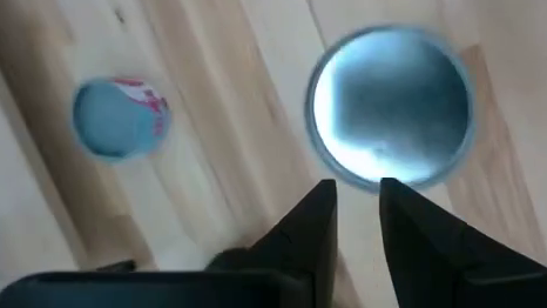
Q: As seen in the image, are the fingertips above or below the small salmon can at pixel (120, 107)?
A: below
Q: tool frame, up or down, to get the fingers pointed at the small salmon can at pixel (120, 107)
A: down
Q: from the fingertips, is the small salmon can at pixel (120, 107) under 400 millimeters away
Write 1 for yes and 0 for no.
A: 1
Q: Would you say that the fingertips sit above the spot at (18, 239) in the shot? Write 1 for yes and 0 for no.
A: 1
